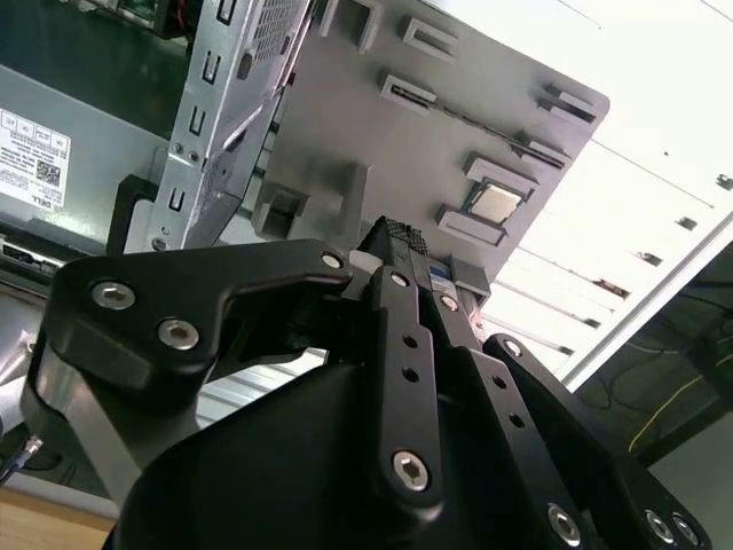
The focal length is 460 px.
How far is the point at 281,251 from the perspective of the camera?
0.107m

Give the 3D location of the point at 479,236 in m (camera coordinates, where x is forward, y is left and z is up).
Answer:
(0.376, -0.095, 0.030)

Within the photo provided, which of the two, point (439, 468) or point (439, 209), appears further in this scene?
point (439, 209)

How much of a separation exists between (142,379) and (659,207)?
41.9 cm

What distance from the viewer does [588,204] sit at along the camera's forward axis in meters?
0.374

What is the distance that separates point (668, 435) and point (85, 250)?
203.8 cm

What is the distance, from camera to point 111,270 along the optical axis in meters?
0.077

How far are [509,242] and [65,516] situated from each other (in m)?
1.050

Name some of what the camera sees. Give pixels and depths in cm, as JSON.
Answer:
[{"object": "stand", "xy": [343, 104], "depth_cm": 33.4}]

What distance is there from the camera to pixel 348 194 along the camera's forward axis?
12.51 inches

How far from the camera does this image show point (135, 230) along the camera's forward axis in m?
0.211

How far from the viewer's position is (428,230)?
38.4 centimetres

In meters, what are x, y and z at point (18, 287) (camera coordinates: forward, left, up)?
(0.441, 0.339, -0.014)

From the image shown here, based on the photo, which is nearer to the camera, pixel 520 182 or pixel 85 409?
pixel 85 409

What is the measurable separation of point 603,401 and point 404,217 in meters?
1.581

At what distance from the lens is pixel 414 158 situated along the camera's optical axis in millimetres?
352

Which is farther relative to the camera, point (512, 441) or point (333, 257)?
point (333, 257)

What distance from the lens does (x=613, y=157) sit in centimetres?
35.3
